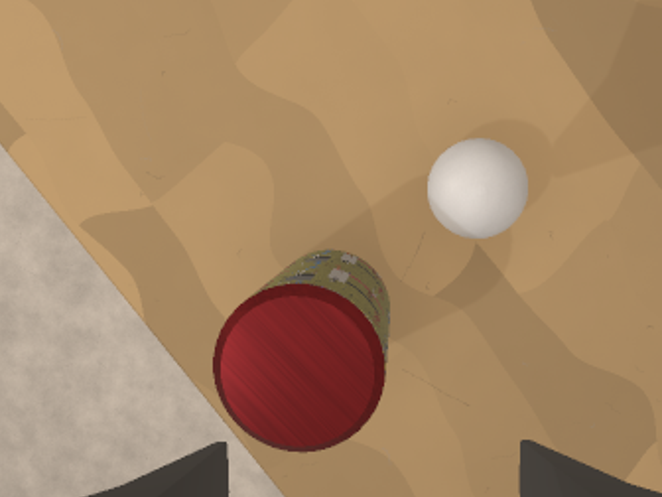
Farther one, pixel column 320, row 259 or pixel column 81, row 346?
[A] pixel column 81, row 346
[B] pixel column 320, row 259
[A]
What's nearer the camera in this picture, the ball seen at column 477, row 188 or the can seen at column 306, row 354?
[A] the ball
[B] the can
[B]
How far does the camera sit from pixel column 264, row 275?
[A] 36.8cm
[B] 80.2cm
[A]
